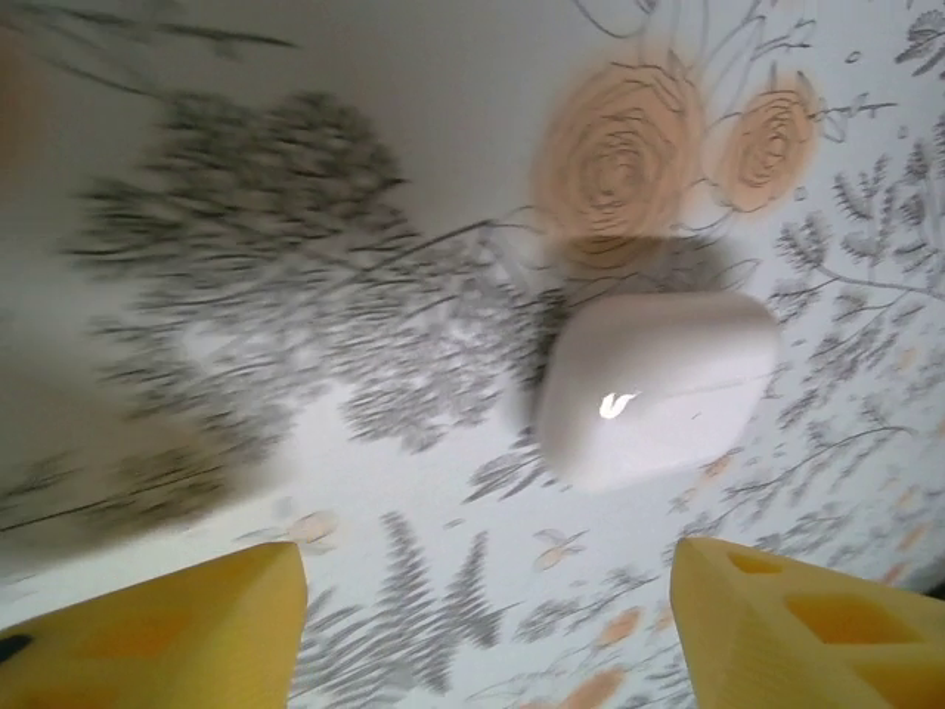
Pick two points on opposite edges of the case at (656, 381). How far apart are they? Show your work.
True size ≈ 3.9 cm
Edge pixels: (654, 294), (660, 471)
Size in the image = √((660 - 654)² + (471 - 294)²) = 177 px
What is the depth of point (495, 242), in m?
0.103
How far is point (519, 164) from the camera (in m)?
0.098
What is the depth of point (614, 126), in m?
0.104
